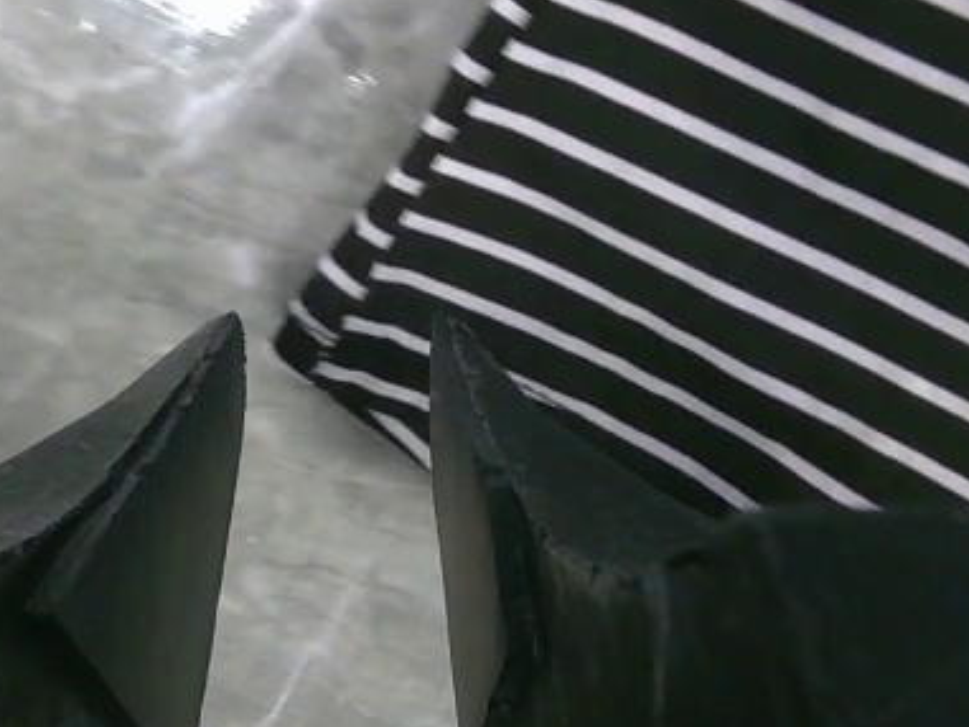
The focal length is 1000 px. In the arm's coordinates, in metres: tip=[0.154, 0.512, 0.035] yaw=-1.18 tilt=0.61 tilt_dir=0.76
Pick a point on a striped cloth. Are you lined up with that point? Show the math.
Striped cloth: at (782, 171)
Spot straight below the gripper: (359, 309)
Gap right in the picture: about 0.062 m
Gap up in the picture: about 0.026 m
Picture right, in the arm's axes = (cos(yaw), sin(yaw)) = (cos(-1.18), sin(-1.18)) = (0.381, -0.925)
Picture up, in the arm's axes = (-sin(yaw), cos(yaw)) = (0.925, 0.381)
Move = gap right * picture right + gap up * picture up = 0.062 * (0.381, -0.925) + 0.026 * (0.925, 0.381) = (0.048, -0.047) m
New position = tip + move = (0.154, 0.512) + (0.048, -0.047) = (0.202, 0.465) m
Length of the move = sqrt(0.048^2 + (-0.047)^2) = 0.067 m
Lined up (within 0.02 m)? 0.067 >= 0.02, so no
